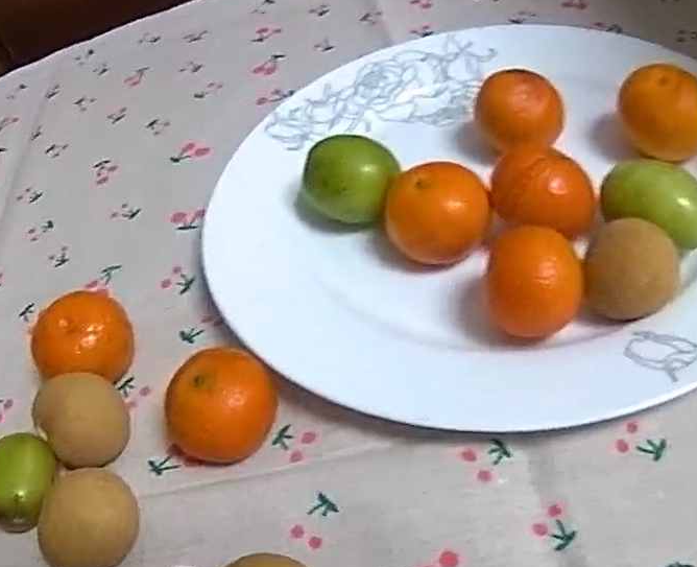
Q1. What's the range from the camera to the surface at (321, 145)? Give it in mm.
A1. Approximately 252 mm

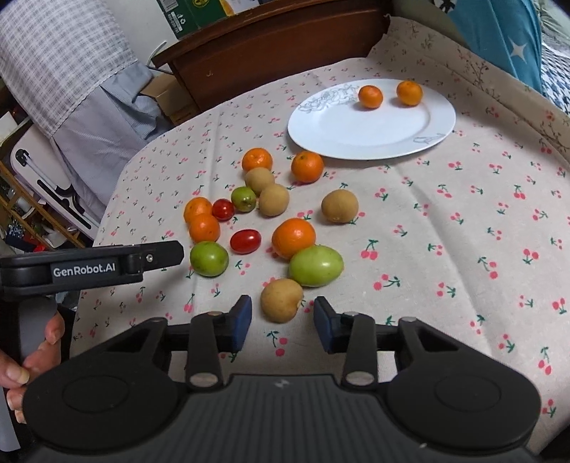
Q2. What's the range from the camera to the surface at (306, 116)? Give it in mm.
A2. Approximately 312 mm

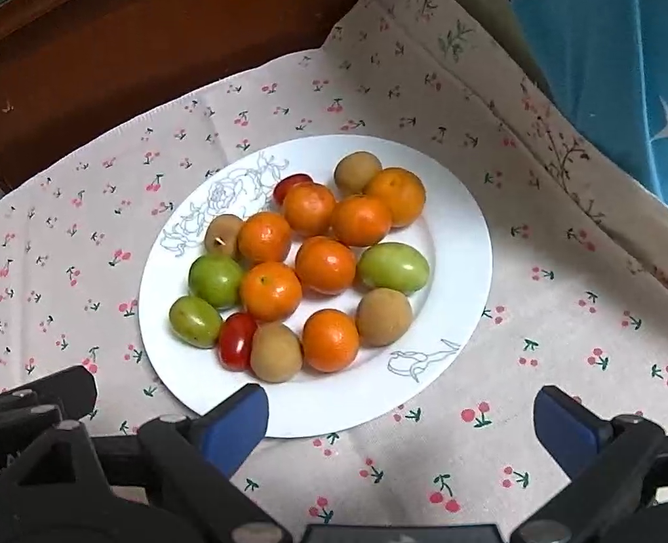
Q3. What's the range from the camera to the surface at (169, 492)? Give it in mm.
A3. Approximately 73 mm

